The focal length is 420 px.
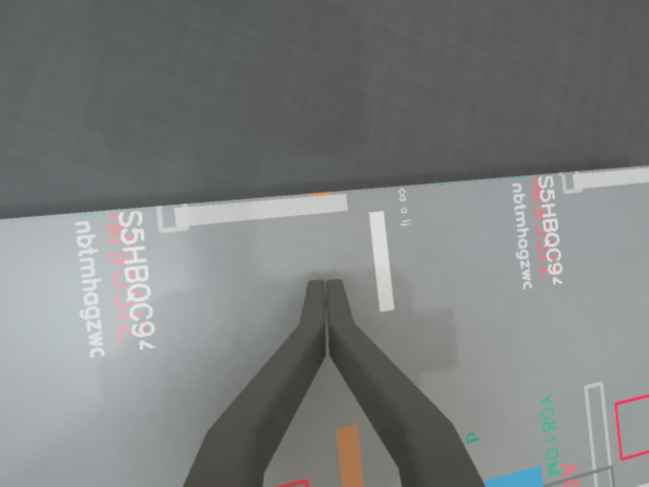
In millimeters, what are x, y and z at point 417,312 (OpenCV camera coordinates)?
(29, 22, 133)

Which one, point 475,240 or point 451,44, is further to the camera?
point 451,44

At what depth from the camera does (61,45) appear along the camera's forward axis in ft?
0.421

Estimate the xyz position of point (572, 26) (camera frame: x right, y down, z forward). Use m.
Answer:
(0.102, -0.089, 0.173)

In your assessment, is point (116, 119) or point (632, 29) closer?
point (116, 119)

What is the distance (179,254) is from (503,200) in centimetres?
10.4

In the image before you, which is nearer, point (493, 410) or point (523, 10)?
point (493, 410)

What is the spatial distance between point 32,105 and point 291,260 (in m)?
0.090

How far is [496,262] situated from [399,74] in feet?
0.248

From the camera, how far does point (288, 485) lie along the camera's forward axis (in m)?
0.122

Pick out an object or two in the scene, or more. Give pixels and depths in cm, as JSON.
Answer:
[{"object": "book", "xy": [421, 280], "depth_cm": 13.3}]

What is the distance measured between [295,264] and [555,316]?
0.092 m

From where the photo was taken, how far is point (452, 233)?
5.36 inches

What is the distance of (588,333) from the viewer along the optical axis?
0.148 meters

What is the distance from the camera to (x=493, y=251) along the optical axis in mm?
140

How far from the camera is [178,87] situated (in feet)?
0.447

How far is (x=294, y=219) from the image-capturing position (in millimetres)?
124

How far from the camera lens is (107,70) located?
0.131 m
